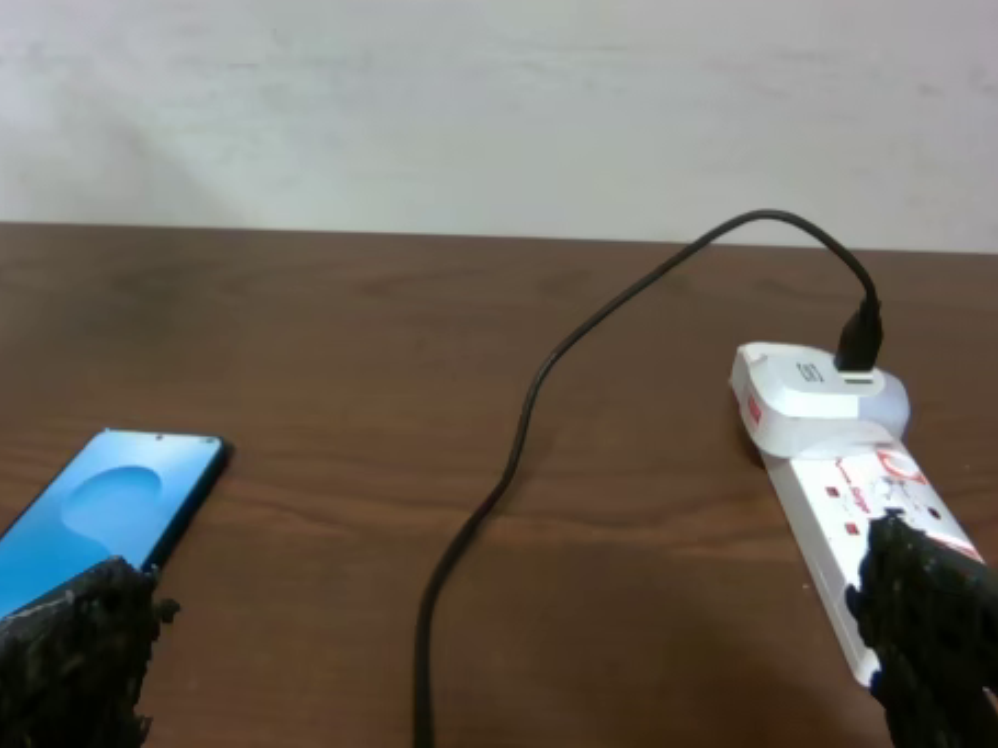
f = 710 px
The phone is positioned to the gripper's left.
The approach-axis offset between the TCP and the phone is 19.6cm.
